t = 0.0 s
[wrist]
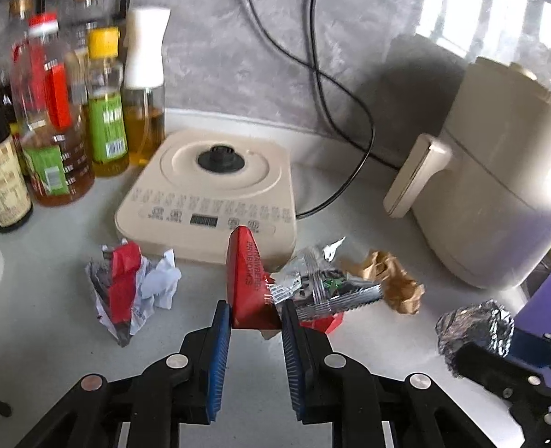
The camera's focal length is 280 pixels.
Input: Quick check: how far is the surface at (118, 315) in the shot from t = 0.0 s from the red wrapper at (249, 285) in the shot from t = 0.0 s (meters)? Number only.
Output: 0.10
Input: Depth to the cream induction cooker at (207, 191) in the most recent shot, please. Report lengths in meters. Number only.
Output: 0.28
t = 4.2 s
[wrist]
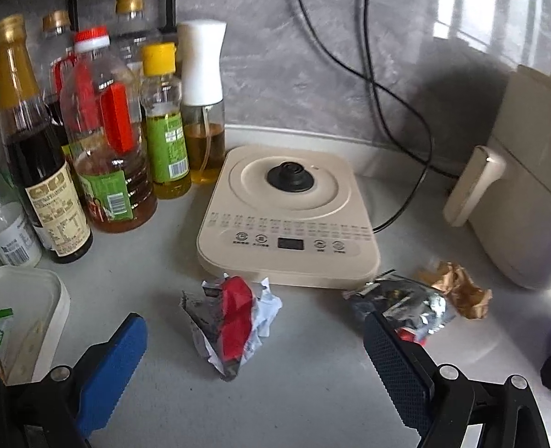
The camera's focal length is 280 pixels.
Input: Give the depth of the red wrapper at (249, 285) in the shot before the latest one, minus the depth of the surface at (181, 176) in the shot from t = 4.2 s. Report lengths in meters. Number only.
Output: -0.20
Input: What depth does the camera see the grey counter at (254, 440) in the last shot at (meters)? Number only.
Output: 0.15
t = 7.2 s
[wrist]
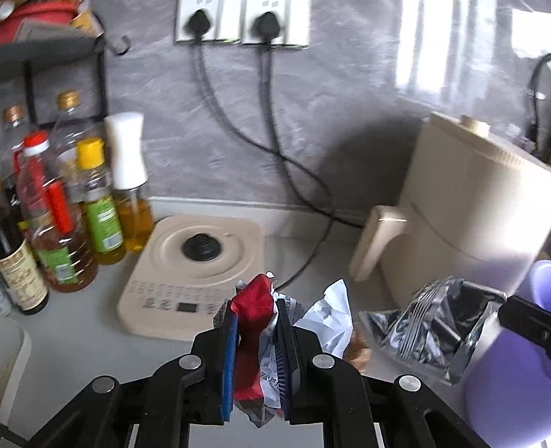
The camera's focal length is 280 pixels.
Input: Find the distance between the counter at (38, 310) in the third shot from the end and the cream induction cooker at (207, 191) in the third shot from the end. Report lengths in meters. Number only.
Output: 0.20
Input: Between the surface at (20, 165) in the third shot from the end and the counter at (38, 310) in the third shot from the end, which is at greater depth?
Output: surface at (20, 165) in the third shot from the end
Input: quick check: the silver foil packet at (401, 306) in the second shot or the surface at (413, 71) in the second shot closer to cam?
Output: silver foil packet at (401, 306) in the second shot
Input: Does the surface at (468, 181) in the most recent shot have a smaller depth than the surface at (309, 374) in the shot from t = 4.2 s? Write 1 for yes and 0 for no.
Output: 0
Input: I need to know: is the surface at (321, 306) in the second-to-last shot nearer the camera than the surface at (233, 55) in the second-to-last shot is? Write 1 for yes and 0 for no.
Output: 1
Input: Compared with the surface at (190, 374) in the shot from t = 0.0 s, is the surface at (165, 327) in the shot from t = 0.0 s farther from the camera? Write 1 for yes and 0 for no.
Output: 1
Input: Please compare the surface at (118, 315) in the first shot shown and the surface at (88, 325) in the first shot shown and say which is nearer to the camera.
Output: surface at (118, 315) in the first shot shown
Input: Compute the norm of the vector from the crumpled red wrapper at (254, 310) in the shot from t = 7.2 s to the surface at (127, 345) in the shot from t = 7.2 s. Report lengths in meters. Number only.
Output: 0.24
